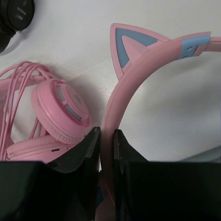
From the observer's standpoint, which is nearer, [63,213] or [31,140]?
[63,213]

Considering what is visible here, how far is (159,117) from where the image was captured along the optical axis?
30.3cm

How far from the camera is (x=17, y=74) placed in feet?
1.03

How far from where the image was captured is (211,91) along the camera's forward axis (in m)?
0.28

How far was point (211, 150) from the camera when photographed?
0.29 m

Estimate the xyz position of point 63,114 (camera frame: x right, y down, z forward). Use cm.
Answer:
(-6.1, 0.6, 23.9)

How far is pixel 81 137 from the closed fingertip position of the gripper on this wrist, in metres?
0.13

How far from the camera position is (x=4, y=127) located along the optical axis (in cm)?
29.2

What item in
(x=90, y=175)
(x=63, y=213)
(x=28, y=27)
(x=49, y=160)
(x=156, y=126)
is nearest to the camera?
(x=63, y=213)

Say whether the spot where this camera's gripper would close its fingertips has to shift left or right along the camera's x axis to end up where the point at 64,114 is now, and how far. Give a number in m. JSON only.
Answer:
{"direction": "left", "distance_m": 0.058}

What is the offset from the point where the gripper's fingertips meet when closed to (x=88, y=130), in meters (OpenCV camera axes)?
(-0.032, 0.014, 0.134)

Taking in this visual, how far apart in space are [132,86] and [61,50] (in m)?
0.24

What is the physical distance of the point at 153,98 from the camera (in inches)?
11.88

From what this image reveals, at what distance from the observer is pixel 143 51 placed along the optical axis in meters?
0.15

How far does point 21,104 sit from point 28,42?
0.12 metres

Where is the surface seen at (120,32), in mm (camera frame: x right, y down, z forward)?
(9, -68, 157)

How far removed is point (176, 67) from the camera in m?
0.29

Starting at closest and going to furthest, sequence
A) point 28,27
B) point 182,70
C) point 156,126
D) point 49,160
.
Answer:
point 49,160, point 182,70, point 156,126, point 28,27

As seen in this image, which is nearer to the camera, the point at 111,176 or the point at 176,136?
the point at 111,176

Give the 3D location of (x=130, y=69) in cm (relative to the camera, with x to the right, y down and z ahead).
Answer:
(1.5, -3.1, 13.6)

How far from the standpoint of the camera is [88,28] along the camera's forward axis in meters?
0.31

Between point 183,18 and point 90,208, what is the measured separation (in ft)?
0.97

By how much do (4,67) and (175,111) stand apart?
33.5 cm

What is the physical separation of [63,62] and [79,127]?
14.0 cm

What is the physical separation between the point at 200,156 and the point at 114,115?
0.23 meters

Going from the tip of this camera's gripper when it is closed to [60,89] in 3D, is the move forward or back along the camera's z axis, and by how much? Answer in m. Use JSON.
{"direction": "forward", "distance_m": 0.109}

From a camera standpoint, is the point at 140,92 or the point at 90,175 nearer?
the point at 90,175
